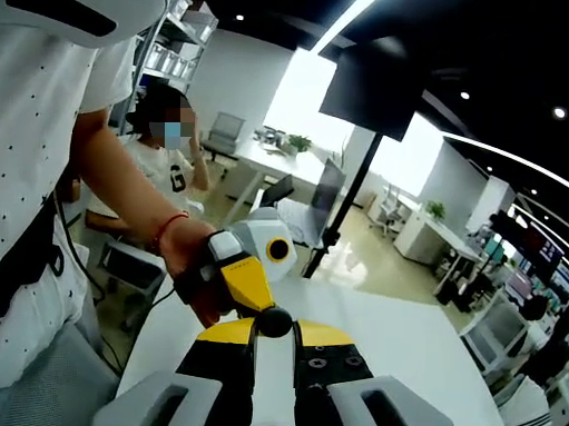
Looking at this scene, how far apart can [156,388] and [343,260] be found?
9.468 ft

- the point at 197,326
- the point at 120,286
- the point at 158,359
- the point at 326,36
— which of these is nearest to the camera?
the point at 158,359

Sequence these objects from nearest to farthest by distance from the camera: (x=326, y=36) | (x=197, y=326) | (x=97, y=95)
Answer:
(x=97, y=95) < (x=197, y=326) < (x=326, y=36)

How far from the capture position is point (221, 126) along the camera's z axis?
3313 millimetres

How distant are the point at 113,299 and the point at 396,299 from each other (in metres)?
1.39

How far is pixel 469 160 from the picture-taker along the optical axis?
4460mm

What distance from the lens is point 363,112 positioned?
0.69 meters

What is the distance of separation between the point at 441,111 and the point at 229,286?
4.88 m

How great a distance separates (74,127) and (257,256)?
1.134ft

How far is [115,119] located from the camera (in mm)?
1408

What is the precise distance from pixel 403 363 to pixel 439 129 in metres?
5.35

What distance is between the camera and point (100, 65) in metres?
0.19

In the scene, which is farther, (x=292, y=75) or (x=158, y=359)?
(x=292, y=75)

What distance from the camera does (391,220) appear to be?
168.06 inches

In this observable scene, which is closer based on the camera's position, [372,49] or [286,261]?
[286,261]

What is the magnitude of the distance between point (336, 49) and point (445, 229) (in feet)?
12.99

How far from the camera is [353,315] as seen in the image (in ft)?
2.26

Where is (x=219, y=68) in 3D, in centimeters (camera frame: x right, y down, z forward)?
(-115.1, -266.0, 362.7)

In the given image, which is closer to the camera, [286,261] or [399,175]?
[286,261]

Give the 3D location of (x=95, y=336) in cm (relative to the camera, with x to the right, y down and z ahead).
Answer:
(-34.3, 23.4, 28.5)

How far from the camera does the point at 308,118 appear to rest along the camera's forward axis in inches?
163.01

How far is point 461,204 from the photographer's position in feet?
15.60

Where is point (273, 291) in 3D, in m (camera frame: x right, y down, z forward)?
(-0.030, 0.226, 0.648)
